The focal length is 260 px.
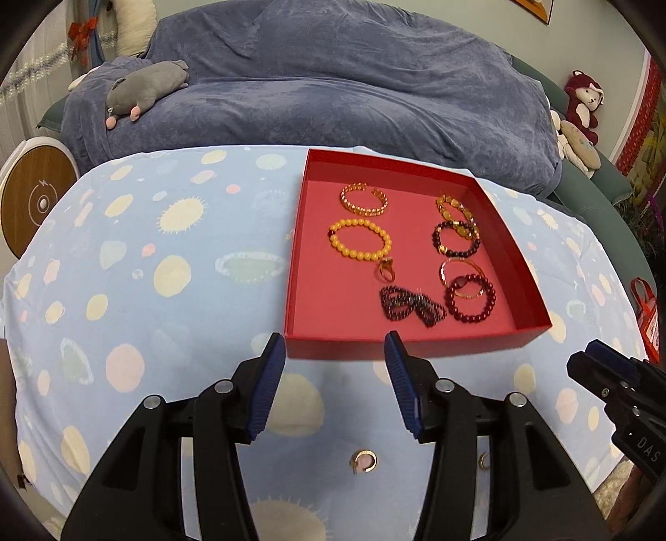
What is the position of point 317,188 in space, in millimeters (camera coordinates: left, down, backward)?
(21, -105, -319)

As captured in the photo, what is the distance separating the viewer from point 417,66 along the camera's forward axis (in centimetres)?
85.7

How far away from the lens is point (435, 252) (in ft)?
0.911

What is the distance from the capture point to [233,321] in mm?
201

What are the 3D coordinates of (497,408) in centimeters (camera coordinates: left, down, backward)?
(-5.7, 4.8, -6.6)

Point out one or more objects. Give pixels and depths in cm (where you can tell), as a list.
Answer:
- dark red bead bracelet (470, 300)
- red tray (294, 258): 19.0 cm
- gold ring (385, 269)
- blue-covered sofa (354, 96): 74.7 cm
- dark bead strand (410, 306)
- yellow bead bracelet (360, 239)

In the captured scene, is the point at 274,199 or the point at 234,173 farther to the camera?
the point at 234,173

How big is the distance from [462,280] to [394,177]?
165mm

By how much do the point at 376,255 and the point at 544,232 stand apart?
0.363 meters

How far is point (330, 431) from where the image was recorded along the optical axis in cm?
15.8

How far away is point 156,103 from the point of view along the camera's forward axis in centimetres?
66.3

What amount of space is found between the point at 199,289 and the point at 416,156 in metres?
0.812

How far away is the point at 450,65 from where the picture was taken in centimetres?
86.2

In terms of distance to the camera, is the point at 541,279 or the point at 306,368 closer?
the point at 306,368

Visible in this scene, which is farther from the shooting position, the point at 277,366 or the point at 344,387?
the point at 344,387

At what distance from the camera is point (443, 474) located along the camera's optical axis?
41mm

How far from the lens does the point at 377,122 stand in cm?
72.0

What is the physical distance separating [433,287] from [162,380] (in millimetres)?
265
